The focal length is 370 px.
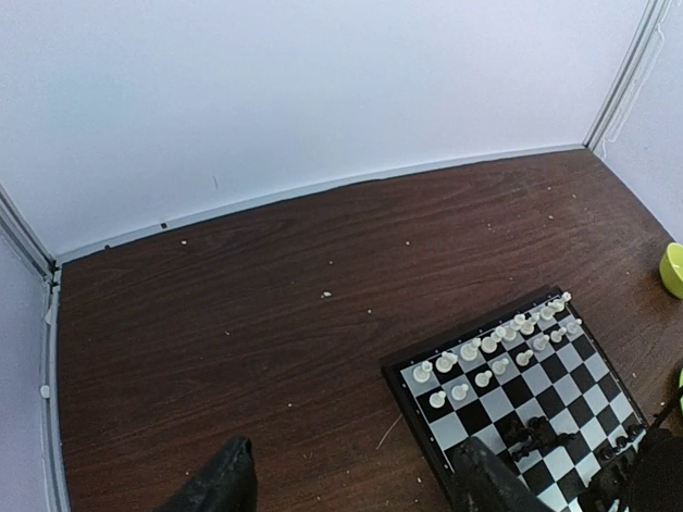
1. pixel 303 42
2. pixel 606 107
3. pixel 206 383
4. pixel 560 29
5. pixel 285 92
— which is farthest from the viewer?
pixel 606 107

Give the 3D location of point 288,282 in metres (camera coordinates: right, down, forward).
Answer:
(-0.065, 0.032, 0.450)

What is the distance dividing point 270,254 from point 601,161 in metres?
0.861

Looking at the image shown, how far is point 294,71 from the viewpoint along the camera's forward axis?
42.3cm

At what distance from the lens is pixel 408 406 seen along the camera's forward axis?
0.344 meters

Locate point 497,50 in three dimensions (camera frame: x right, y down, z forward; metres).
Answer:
(0.250, -0.336, 0.495)

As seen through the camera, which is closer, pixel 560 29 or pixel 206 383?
pixel 206 383

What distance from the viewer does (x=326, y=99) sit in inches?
18.62

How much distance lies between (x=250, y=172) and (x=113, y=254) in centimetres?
23.6

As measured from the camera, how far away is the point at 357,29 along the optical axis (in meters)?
0.407

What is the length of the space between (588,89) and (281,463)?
2.945ft

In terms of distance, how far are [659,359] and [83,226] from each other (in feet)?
2.916

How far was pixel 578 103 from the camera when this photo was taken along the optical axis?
2.157ft

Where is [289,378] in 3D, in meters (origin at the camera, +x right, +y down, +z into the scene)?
(-0.055, 0.130, 0.372)

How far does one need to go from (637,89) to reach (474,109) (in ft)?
1.605

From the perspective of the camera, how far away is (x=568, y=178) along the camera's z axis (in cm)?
64.5

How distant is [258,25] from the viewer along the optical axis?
360mm

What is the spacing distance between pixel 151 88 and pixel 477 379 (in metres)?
0.497

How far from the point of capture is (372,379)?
0.377 meters

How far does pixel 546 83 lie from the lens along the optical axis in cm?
58.2

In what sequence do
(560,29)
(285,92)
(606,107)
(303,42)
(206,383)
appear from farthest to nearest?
(606,107) > (560,29) > (285,92) > (303,42) > (206,383)

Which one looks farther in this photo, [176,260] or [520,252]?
[520,252]

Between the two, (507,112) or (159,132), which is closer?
(159,132)
